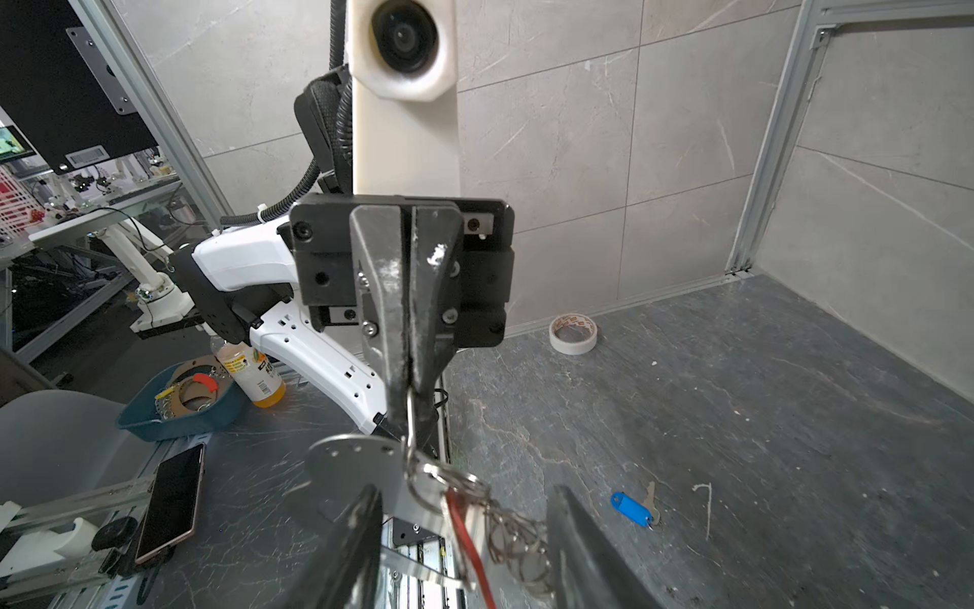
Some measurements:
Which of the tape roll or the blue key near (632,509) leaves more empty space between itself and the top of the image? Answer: the blue key
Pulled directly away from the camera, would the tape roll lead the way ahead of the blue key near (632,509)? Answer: yes
